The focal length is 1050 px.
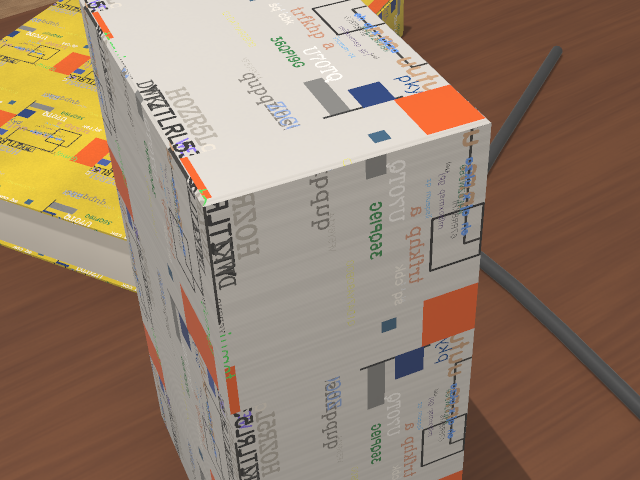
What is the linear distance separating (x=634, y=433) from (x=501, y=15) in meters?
0.308

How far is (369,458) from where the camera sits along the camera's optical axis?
27.3 cm

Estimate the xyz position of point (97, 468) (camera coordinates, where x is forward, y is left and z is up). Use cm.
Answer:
(36.0, 7.7, -7.9)

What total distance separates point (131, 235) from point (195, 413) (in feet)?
0.186

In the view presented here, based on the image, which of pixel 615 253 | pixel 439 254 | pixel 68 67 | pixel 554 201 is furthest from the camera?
pixel 68 67

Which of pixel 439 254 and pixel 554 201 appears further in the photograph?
pixel 554 201

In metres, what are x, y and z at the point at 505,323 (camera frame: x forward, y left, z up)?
(0.408, -0.072, -0.033)

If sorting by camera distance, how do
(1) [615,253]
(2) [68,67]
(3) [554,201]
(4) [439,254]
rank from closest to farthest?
(4) [439,254]
(1) [615,253]
(3) [554,201]
(2) [68,67]

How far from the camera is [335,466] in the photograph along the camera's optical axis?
0.883 ft

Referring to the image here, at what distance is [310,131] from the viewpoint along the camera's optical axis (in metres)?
0.219

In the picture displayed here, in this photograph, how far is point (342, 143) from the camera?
21.5 cm

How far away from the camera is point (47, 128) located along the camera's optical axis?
47.3cm

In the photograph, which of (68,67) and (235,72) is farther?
(68,67)

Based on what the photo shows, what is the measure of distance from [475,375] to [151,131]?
198 mm

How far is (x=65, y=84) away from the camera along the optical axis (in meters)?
0.502

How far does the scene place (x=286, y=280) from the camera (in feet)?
0.731

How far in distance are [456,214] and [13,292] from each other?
0.836 ft

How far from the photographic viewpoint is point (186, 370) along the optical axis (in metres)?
0.286

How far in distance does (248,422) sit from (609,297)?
218 mm

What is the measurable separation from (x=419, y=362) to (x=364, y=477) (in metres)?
0.040

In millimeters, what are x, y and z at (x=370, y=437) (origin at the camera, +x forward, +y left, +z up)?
(268, -13, -51)

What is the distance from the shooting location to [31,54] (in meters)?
0.526
